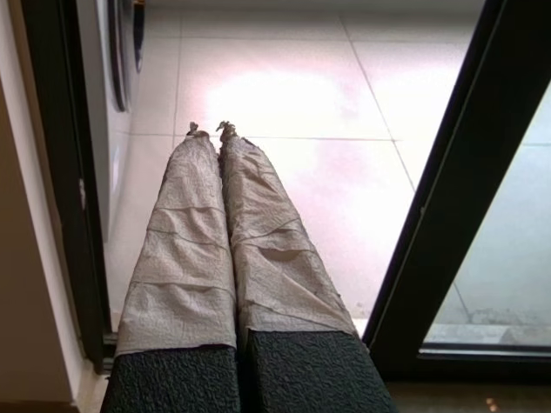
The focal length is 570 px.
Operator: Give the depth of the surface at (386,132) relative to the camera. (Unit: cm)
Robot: 157.3 cm
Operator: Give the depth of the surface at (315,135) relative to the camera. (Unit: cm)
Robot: 152.9 cm
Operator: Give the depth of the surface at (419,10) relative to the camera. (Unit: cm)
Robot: 206.5 cm
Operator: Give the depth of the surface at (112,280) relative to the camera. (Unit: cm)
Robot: 109.4 cm
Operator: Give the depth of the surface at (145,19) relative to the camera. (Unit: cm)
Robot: 185.2 cm
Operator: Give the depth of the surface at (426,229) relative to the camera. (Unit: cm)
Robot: 77.5 cm
